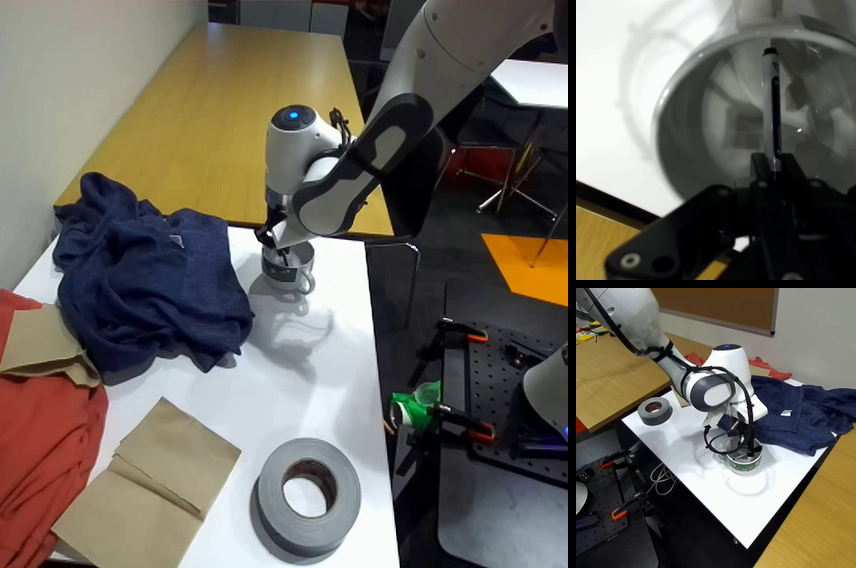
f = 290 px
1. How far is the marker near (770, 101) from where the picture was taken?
15.1 centimeters
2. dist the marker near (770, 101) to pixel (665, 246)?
9.3 centimeters
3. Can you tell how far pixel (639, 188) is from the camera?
28.0 centimeters
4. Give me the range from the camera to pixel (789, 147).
22.3 centimeters
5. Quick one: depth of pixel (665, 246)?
9.0 centimeters
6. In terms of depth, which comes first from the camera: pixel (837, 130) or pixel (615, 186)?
pixel (837, 130)
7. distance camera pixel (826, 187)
12.7 centimeters
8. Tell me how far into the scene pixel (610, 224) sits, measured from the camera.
29.4 centimeters
